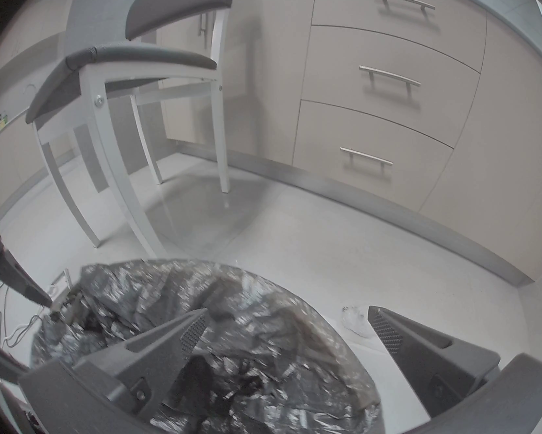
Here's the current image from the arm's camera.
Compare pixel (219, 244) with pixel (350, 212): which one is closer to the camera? pixel (219, 244)
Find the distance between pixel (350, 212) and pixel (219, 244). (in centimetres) 46.3
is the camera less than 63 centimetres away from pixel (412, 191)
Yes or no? yes
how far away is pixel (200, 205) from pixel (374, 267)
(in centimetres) 58.6
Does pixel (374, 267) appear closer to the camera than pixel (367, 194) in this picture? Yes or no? yes
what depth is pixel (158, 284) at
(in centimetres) 10.5
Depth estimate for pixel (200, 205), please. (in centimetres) 57.8
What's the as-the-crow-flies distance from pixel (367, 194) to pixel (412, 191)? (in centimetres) 16.1
